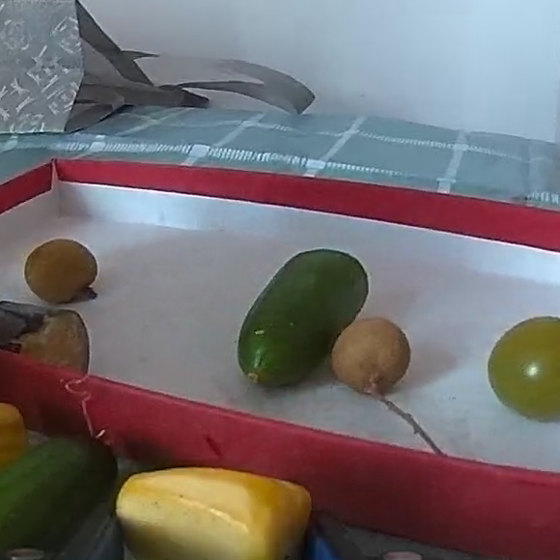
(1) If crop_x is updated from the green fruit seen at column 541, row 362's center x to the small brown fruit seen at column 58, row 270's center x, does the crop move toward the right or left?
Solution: left
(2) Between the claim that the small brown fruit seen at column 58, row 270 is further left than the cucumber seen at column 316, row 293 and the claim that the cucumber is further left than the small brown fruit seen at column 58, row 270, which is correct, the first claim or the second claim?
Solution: the first claim
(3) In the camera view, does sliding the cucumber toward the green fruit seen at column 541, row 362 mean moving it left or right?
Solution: right
